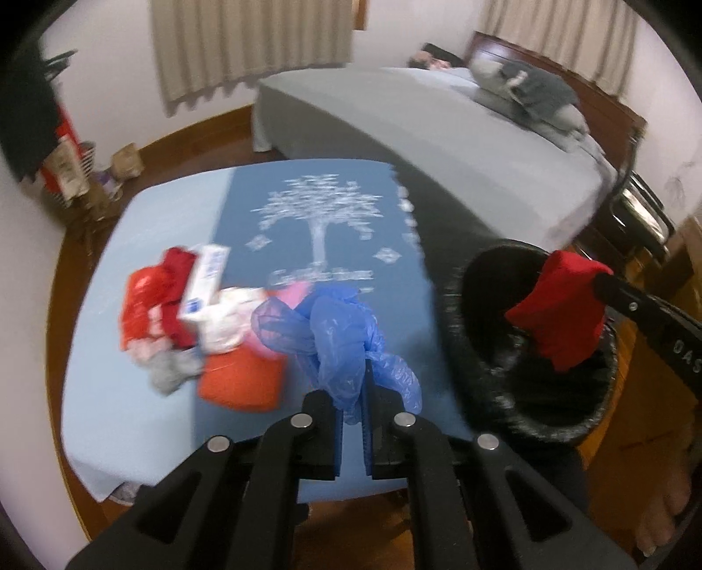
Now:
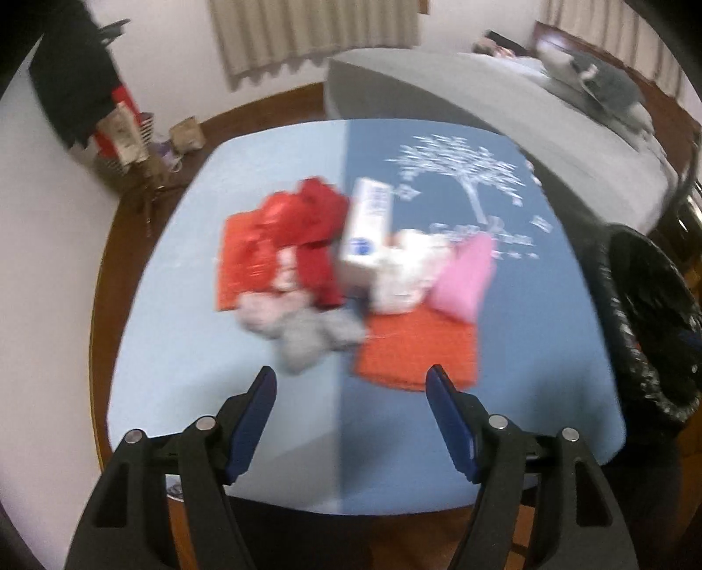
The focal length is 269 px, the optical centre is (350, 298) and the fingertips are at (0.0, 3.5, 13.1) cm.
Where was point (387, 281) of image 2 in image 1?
[206, 332]
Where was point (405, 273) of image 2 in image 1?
[214, 326]
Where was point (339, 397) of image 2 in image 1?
[191, 412]
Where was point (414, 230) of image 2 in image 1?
[233, 288]
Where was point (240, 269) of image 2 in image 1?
[127, 324]
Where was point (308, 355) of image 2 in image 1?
[164, 384]
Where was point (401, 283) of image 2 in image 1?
[215, 333]
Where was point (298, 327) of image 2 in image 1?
[157, 365]
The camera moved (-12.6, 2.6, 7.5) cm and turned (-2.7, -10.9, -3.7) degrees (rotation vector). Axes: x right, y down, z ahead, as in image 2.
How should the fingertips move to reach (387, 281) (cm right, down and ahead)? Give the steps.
In image 1: (206, 332)
Lens distortion: too large to triangulate
Estimated depth: about 19.3 cm
Right of the camera = (x - centre x) * depth / focal length = (387 - 350) * 19.3 / 269 = 2.7 cm
Down from the camera = (y - centre y) * depth / focal length = (281 - 298) * 19.3 / 269 = -1.2 cm
From the fingertips = (right, down, depth) - fingertips = (2.7, -1.2, 19.3) - (0.0, 3.5, 13.1) = (2.7, -4.7, 6.2) cm
Between the fingers? no
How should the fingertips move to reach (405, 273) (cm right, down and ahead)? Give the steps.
In image 1: (214, 326)
Lens distortion: too large to triangulate
Estimated depth: about 18.7 cm
Right of the camera = (x - centre x) * depth / focal length = (405 - 350) * 18.7 / 269 = 3.8 cm
Down from the camera = (y - centre y) * depth / focal length = (273 - 298) * 18.7 / 269 = -1.7 cm
From the fingertips = (right, down, depth) - fingertips = (3.8, -1.7, 18.7) - (0.0, 3.5, 13.1) = (3.8, -5.2, 5.6) cm
Between the fingers? no
